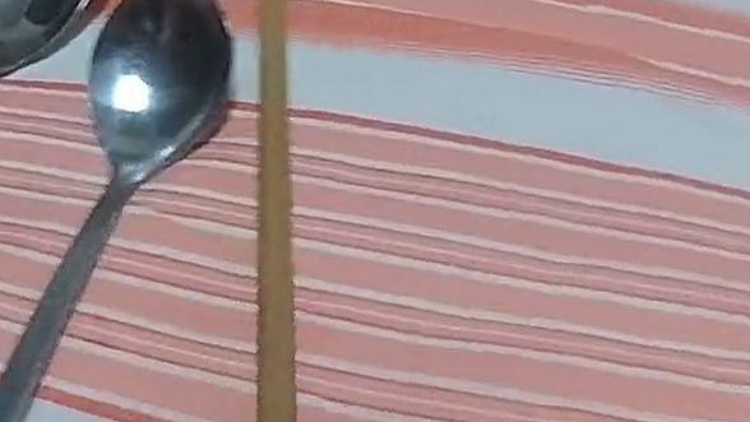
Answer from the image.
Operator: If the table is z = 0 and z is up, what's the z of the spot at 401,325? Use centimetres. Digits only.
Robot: 0.0
